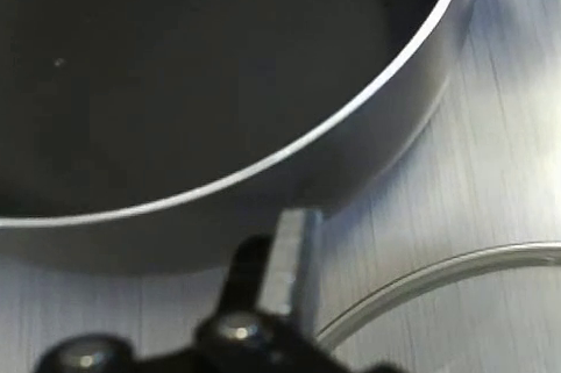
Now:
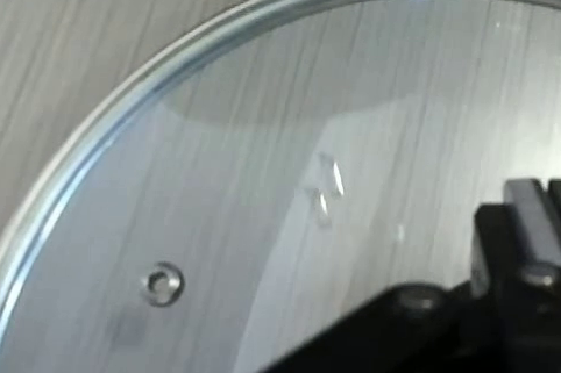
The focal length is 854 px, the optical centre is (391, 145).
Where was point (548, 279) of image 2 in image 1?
on the gripper
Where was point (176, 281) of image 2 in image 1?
out of view
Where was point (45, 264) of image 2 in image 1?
out of view
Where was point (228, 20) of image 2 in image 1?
out of view
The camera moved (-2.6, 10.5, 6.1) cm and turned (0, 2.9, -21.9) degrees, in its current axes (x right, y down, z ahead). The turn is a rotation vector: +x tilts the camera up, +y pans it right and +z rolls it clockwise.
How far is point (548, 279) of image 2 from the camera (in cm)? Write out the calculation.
In image 1: it moves with the camera, so can't triangulate
Depth by eye ≈ 12.7 cm
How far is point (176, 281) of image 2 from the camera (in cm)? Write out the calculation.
In image 1: out of view, so can't triangulate
Depth by eye ≈ 21.6 cm
